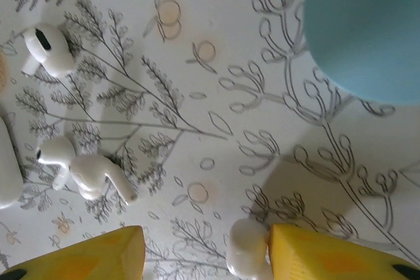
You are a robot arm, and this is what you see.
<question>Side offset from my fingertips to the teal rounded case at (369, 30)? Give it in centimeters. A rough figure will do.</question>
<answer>3 cm to the right, approximately.</answer>
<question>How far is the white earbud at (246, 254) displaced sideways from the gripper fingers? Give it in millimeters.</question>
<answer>14 mm to the right, roughly.</answer>
